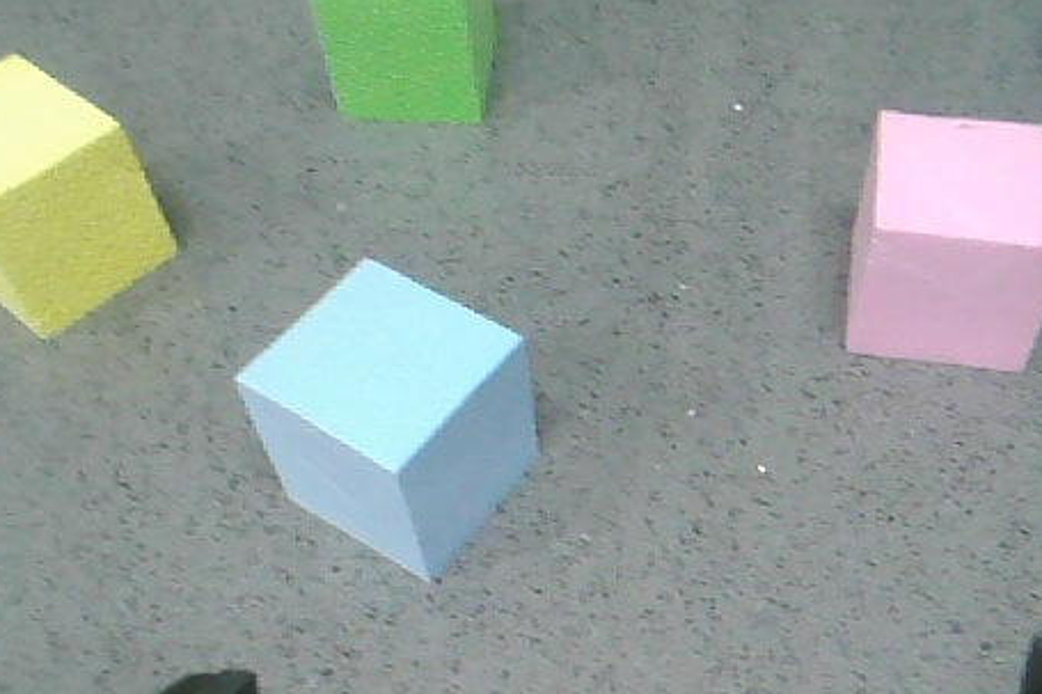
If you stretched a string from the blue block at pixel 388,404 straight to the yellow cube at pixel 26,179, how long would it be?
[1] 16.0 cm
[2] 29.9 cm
[1]
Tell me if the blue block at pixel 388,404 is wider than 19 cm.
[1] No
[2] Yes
[1]
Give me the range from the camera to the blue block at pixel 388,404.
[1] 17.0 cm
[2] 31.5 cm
[2]
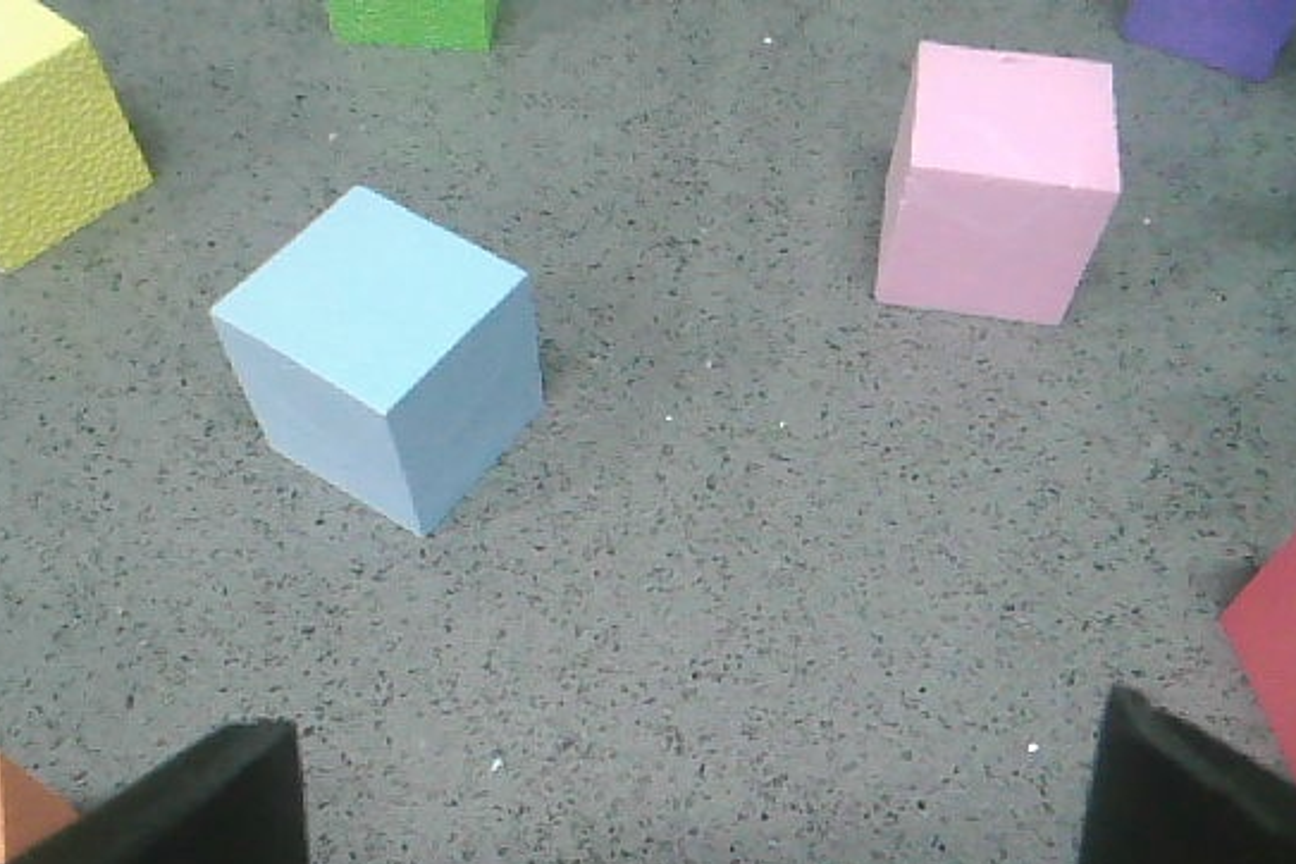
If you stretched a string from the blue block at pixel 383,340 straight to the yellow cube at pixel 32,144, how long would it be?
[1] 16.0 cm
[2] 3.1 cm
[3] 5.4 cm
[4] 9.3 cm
[1]
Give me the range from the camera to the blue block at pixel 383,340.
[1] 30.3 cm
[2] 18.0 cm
[1]
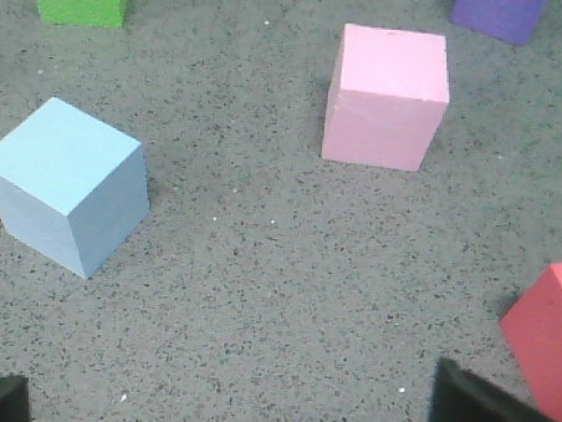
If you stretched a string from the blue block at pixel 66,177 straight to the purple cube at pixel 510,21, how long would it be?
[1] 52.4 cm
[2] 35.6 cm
[2]
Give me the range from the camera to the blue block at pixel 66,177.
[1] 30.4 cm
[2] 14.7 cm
[1]
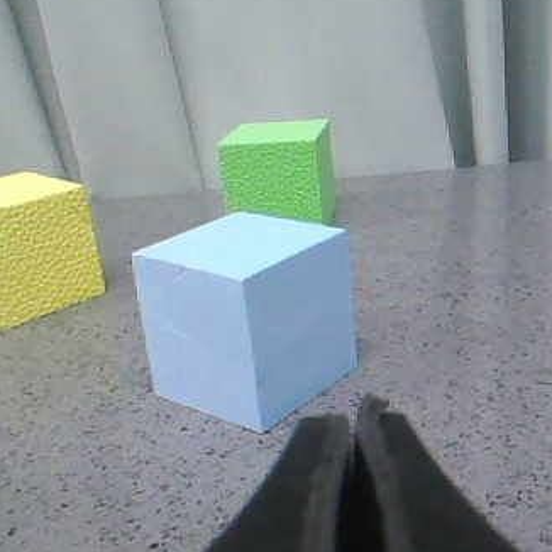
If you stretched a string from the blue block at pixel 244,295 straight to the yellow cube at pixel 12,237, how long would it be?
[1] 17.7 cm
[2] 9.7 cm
[1]
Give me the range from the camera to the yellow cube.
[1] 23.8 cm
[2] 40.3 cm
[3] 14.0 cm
[2]
